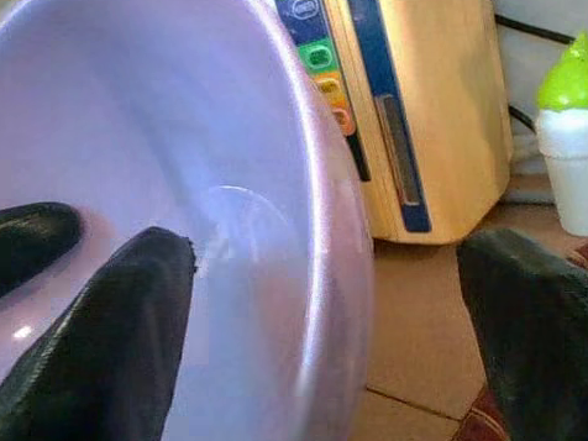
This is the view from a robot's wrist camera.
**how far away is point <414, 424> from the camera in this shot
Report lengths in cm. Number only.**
21.5

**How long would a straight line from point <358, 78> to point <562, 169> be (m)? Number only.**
0.129

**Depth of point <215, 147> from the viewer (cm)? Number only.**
14.9

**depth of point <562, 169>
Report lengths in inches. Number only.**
11.3

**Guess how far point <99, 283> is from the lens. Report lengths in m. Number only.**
0.074

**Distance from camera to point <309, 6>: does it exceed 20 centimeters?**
yep

